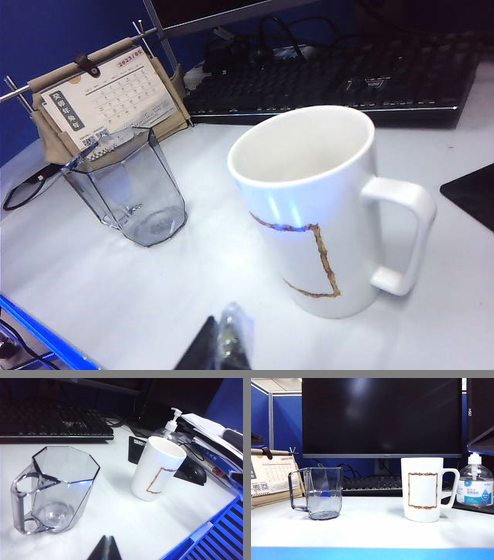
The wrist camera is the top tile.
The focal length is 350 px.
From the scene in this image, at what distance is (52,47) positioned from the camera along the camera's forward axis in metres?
0.650

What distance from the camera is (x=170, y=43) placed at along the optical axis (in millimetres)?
842

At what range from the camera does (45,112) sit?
495 mm

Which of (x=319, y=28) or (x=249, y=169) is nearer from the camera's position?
(x=249, y=169)

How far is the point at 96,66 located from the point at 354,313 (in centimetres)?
48.7

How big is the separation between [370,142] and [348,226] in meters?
0.045

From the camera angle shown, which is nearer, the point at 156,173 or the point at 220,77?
the point at 156,173

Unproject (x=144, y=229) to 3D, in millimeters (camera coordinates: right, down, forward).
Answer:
(-107, 46, 349)

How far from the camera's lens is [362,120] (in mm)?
189

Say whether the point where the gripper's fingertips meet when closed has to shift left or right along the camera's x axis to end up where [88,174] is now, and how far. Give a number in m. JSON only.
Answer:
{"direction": "left", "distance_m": 0.128}

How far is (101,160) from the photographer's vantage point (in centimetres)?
34.4

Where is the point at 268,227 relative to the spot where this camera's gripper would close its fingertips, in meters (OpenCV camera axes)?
(0.018, -0.012, 0.103)

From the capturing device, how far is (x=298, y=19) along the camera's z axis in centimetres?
62.0

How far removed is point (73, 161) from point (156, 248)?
115 mm

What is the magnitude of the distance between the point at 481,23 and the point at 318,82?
22.3 cm

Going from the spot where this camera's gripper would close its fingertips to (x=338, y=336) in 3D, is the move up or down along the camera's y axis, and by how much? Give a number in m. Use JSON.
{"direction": "down", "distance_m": 0.061}

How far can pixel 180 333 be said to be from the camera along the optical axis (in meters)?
0.264

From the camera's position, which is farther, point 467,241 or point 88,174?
point 88,174

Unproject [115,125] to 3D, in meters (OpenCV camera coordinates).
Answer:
(-0.205, -0.088, 0.533)

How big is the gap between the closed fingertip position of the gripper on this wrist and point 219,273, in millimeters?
211

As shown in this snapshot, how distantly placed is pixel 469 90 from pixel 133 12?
694 millimetres

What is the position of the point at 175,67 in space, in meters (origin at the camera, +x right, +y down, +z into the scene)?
(-0.190, -0.290, 0.875)

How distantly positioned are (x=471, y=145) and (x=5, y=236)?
572mm

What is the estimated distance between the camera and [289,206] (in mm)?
174

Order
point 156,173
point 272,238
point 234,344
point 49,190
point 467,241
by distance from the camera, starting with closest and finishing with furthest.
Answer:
point 234,344 → point 272,238 → point 467,241 → point 156,173 → point 49,190

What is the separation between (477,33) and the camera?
0.399 metres

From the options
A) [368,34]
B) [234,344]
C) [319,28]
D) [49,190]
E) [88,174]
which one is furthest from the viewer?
[319,28]
